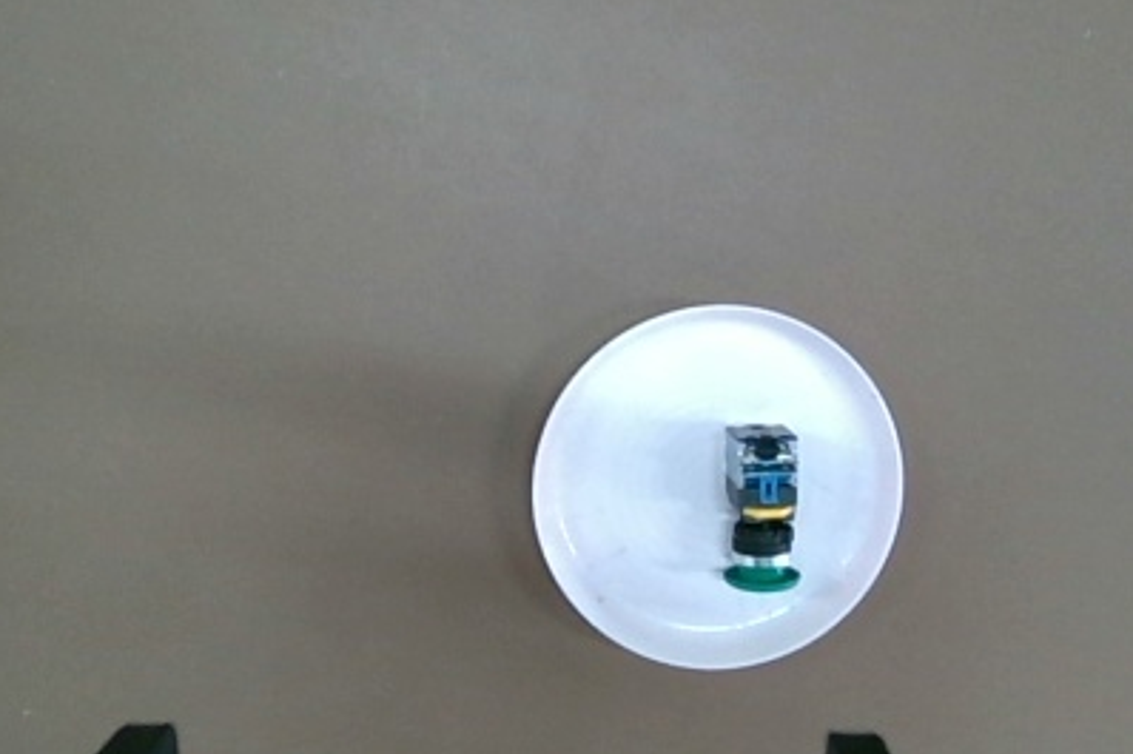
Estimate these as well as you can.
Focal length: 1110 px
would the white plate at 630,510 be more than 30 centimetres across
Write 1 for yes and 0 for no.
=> 0
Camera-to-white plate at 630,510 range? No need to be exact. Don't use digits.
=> fifty-five centimetres
